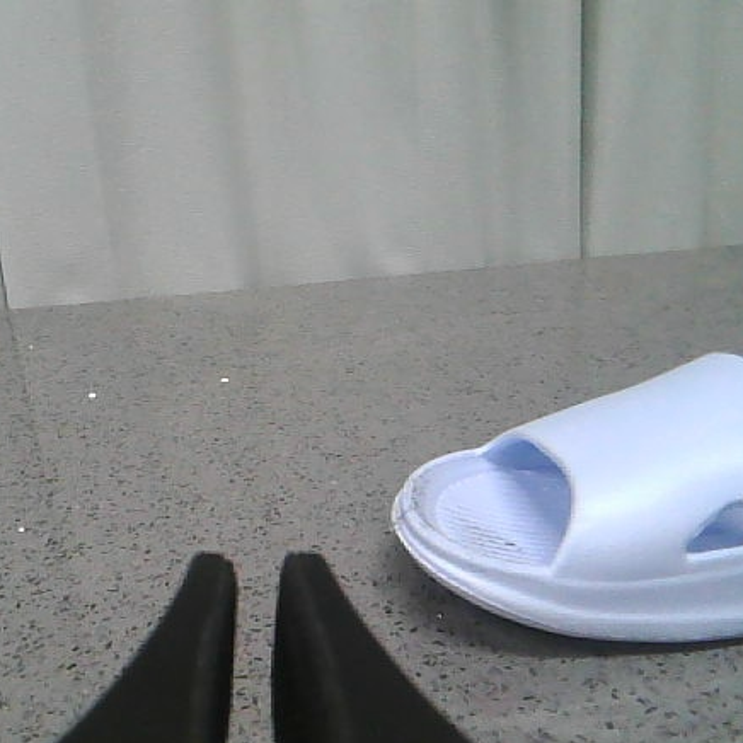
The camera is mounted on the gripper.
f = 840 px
The slipper at (634, 515) lies to the gripper's right.
Moving straight along its axis, the tool tip reaches the level of the slipper at (634, 515) after 11 centimetres.
